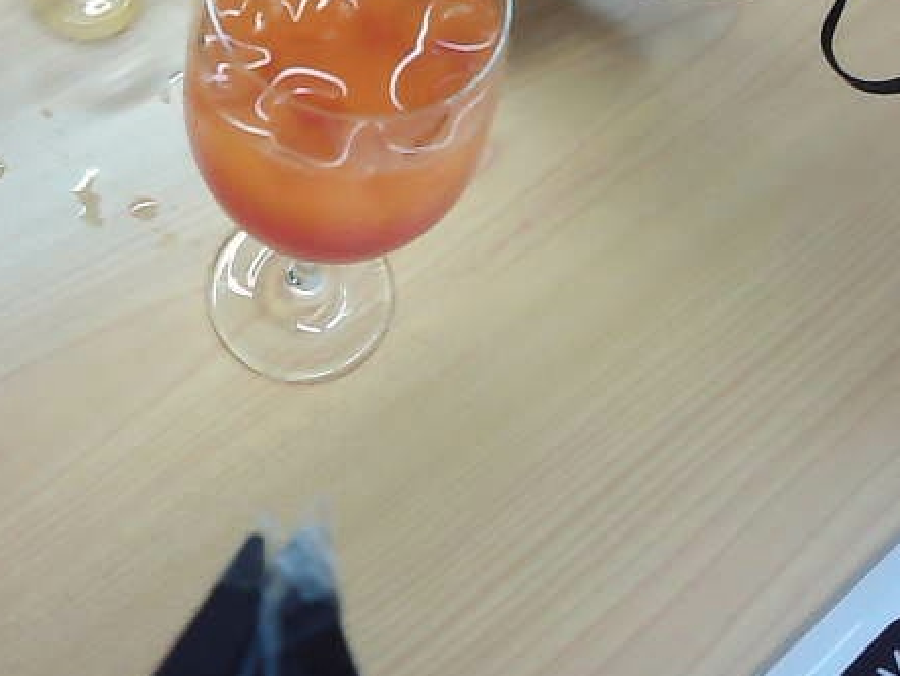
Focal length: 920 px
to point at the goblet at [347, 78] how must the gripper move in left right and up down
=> 0.5 centimeters right and 0.7 centimeters up should do it.
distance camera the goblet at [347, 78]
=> Close to 19.8 centimeters.
